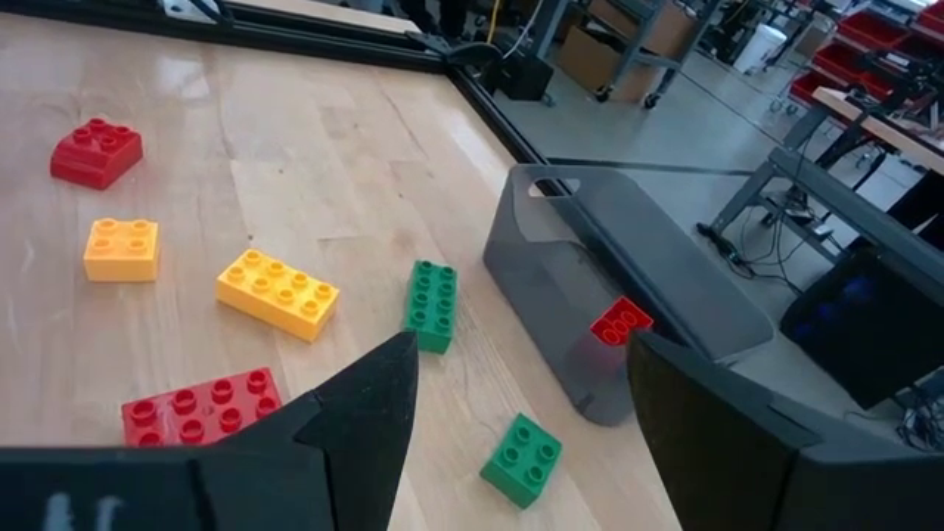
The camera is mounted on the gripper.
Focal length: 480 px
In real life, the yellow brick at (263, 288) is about 66 millimetres long.
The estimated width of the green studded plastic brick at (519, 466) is 30 millimetres.
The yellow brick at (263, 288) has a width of 35 millimetres.
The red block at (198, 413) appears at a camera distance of 220 millimetres.
